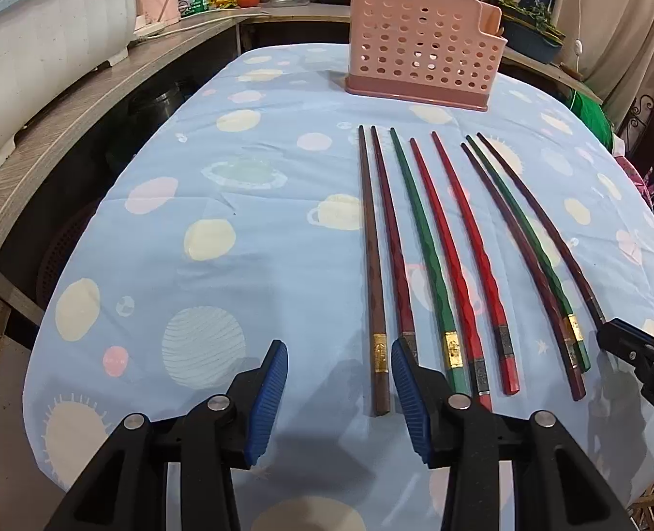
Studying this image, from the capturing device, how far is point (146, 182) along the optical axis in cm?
21.7

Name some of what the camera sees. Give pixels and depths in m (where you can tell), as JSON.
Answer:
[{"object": "pink perforated utensil basket", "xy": [422, 43], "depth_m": 0.247}, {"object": "white dish tub", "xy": [32, 66]}, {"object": "wooden counter", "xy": [95, 113]}, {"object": "blue spotted tablecloth", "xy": [241, 264], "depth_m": 0.172}]

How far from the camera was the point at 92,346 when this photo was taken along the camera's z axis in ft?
0.446

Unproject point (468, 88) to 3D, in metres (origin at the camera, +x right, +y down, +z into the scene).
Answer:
(0.171, -0.219, 0.288)

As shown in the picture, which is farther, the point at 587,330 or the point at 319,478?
the point at 587,330

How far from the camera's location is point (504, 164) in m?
0.239

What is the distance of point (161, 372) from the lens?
0.133m

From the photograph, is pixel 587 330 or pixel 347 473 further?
pixel 587 330

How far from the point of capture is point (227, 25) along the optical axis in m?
0.407

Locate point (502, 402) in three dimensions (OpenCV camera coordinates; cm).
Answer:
(9.2, 7.2, 12.5)

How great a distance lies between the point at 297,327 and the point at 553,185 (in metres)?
0.280

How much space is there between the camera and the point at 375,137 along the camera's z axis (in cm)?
25.0

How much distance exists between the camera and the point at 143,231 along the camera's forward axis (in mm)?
185

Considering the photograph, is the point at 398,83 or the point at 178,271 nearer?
the point at 178,271

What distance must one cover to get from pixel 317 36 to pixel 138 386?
0.852 meters

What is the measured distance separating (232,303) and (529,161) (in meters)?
0.310

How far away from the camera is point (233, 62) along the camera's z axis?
1.315 feet

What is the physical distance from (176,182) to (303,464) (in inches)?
8.64
